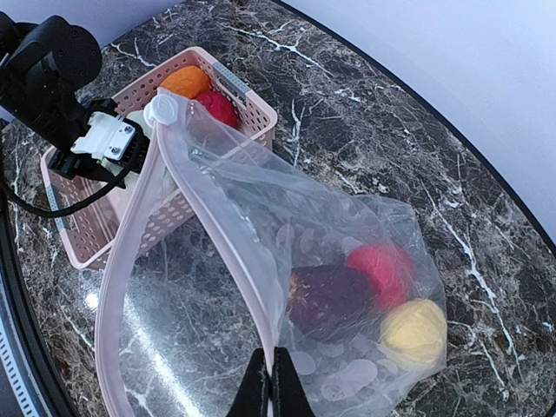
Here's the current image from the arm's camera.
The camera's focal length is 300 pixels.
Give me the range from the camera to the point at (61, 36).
It's about 170 mm away.
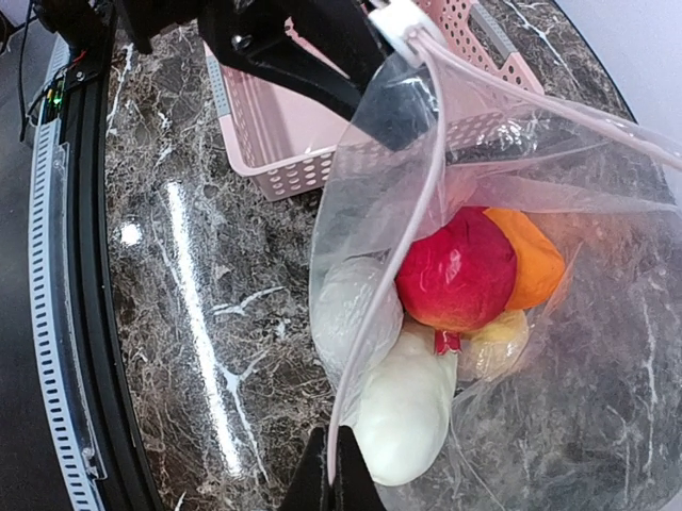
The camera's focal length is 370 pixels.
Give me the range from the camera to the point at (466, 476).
It's about 286 mm away.
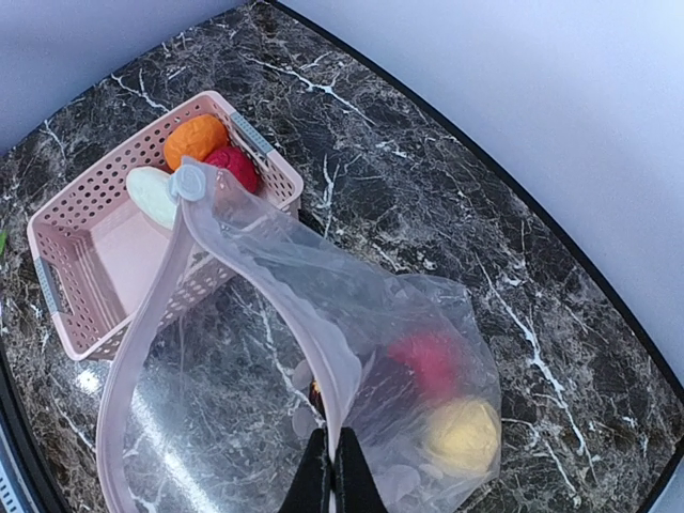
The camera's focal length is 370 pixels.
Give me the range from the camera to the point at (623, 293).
It's about 389 mm away.
